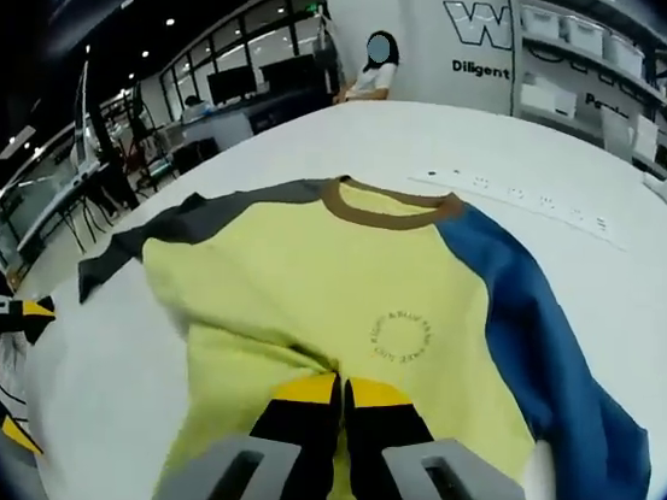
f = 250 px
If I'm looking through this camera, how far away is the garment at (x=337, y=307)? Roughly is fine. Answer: Depth: 0.15 m.
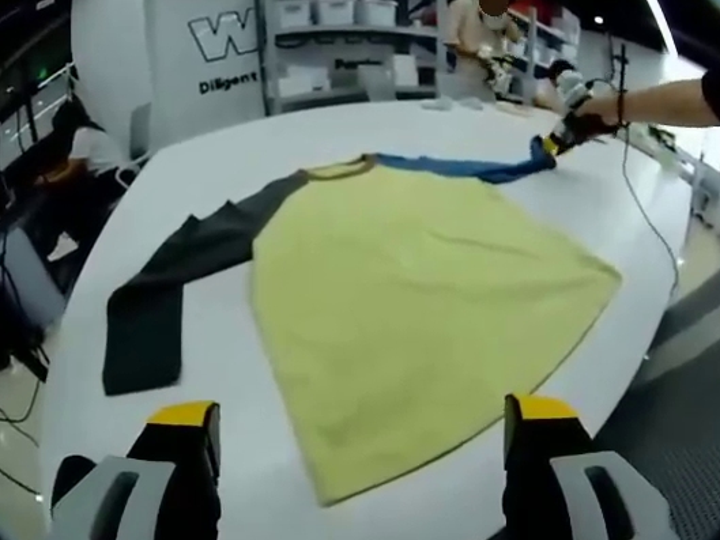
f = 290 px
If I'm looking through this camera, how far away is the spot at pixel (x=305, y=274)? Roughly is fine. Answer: Depth: 0.27 m.
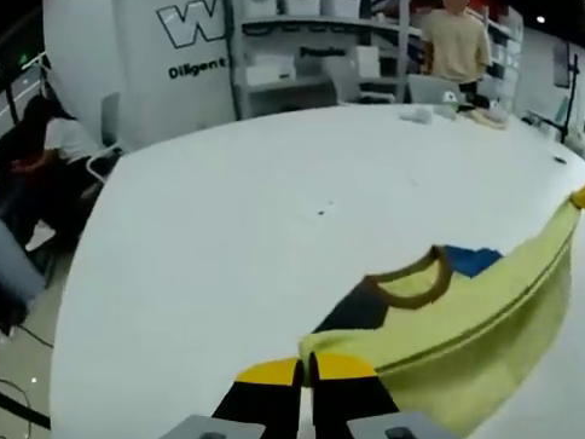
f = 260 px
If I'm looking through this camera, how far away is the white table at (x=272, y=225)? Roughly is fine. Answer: Depth: 0.40 m.
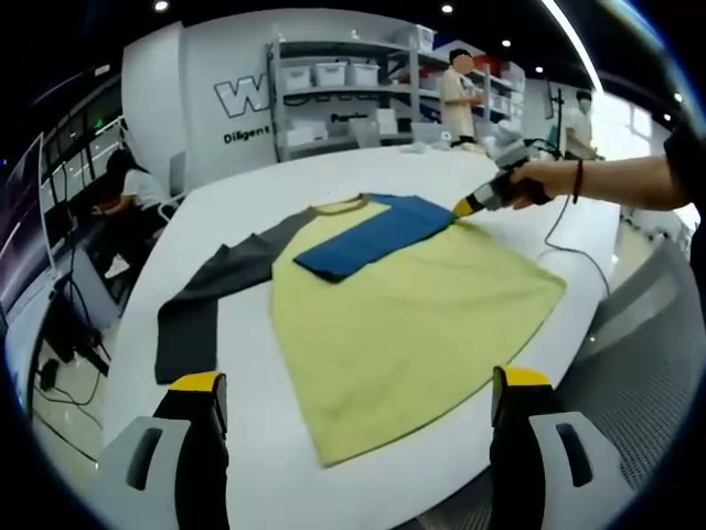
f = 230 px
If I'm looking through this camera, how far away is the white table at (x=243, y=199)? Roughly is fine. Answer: Depth: 0.60 m.
